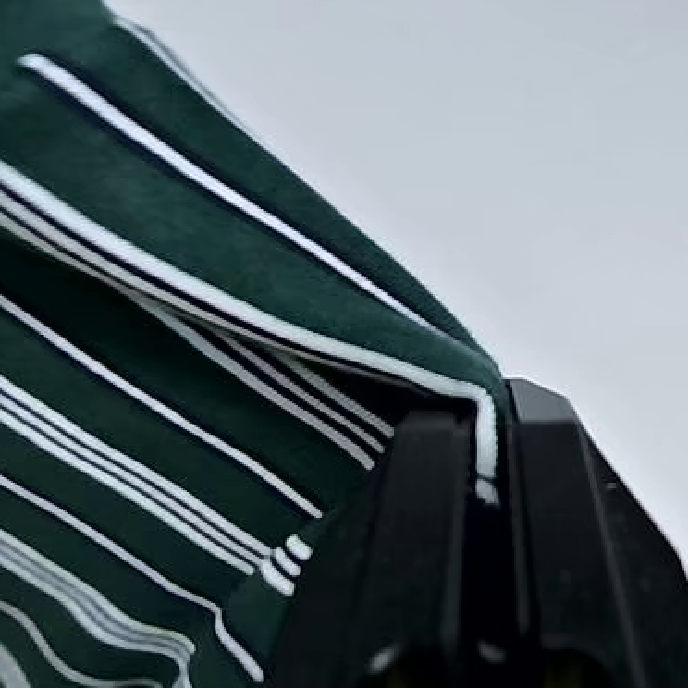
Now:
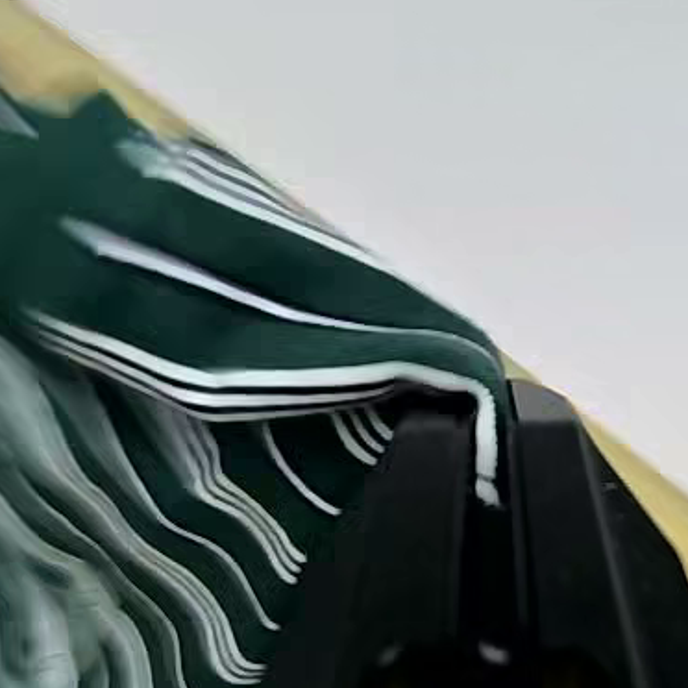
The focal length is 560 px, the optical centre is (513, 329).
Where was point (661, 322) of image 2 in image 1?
hidden
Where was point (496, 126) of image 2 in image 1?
hidden
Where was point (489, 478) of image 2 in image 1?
on the gripper
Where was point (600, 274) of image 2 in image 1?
hidden
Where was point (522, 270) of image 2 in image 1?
hidden
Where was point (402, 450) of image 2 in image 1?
on the gripper
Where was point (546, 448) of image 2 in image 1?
on the gripper
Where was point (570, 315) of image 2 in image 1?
hidden
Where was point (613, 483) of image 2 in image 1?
on the gripper
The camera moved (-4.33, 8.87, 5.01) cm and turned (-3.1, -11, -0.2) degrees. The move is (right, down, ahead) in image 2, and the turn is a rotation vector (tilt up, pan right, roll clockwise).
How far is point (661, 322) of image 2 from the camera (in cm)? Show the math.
Match in image 1: hidden, so can't triangulate
Estimated depth ≈ 44.9 cm
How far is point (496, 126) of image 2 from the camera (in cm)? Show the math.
Match in image 1: hidden, so can't triangulate
Estimated depth ≈ 44.8 cm
